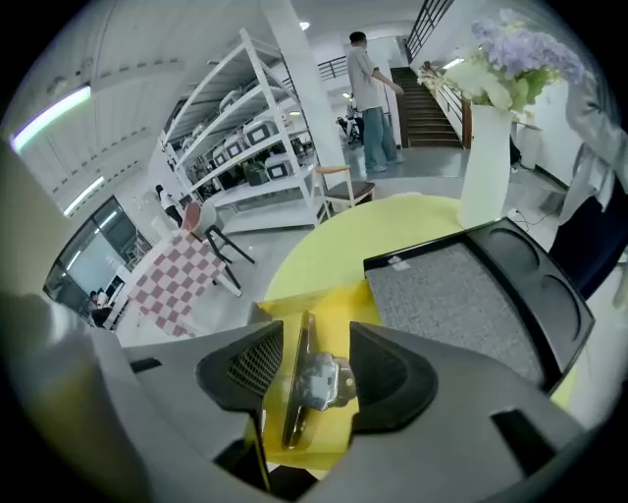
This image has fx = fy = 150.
<question>the depth at the yellow container? Give it in meters. If it isn't there, say 'can't see it'.</question>
<answer>0.228 m.</answer>
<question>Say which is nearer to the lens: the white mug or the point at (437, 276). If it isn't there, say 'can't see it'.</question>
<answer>can't see it</answer>
<question>Would the point at (271, 309) be farther from the viewpoint than the round yellow table at pixel (393, 232)? Yes or no? If it isn't there, say 'can't see it'.</question>
<answer>No.</answer>
